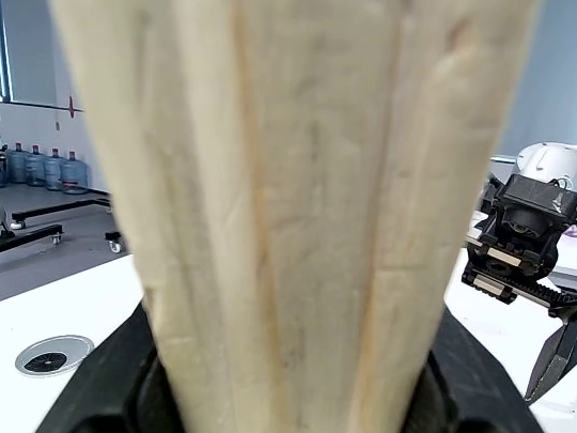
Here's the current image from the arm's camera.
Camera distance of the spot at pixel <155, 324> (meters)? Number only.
0.054
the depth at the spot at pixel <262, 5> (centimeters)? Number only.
4.7
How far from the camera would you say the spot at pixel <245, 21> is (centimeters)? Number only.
4.7
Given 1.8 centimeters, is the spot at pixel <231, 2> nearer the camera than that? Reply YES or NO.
NO
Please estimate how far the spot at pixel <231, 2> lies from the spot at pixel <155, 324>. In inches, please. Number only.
2.0
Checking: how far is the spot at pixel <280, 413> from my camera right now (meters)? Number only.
0.059
